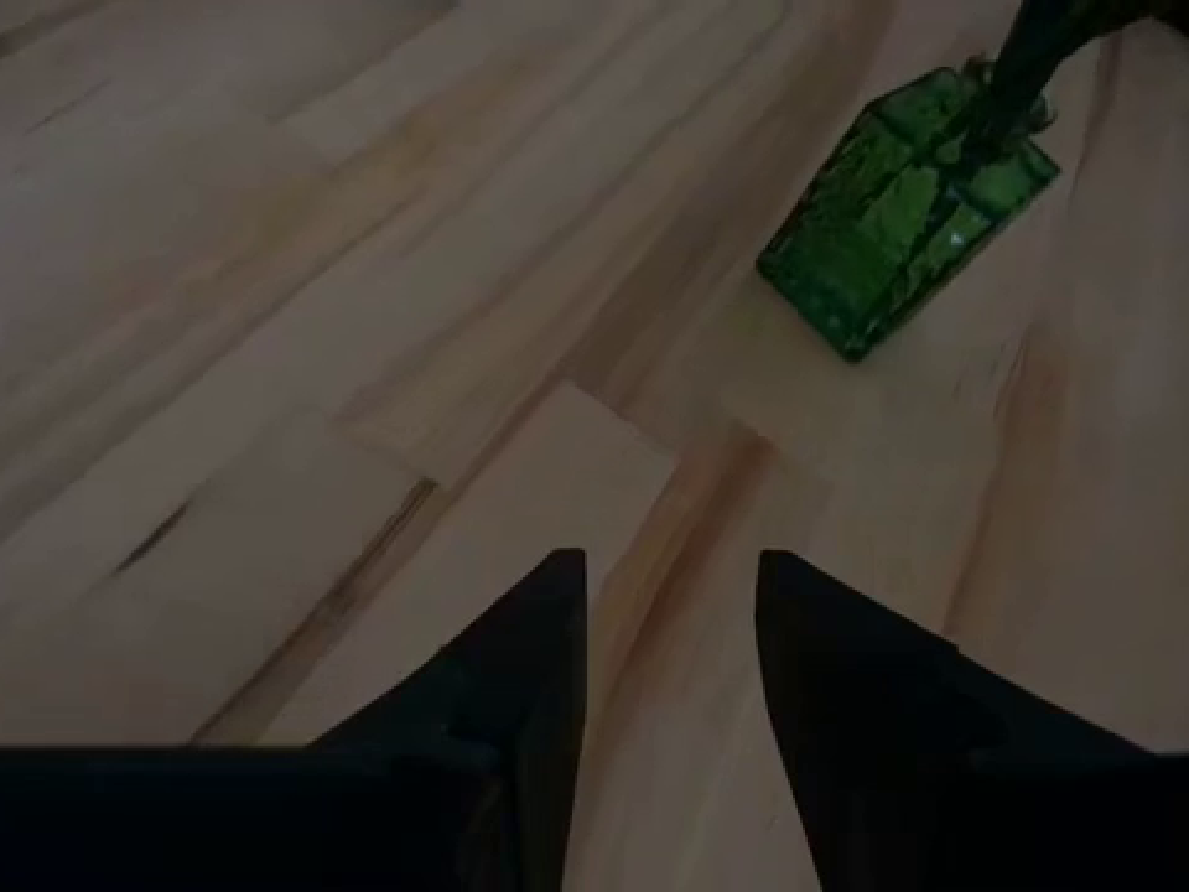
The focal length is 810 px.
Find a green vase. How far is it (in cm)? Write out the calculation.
Location: (905, 206)
Opposite edges: (794, 303), (962, 142)
Apparent size = sqrt((962 - 794)^2 + (303 - 142)^2) = 233 px
Real size ≈ 7.2 cm
Depth = focal length * real size / apparent size = 810 * 7.2 / 233 = 25.0 cm
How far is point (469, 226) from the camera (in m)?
0.253
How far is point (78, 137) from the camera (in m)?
0.223
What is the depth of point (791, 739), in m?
0.092
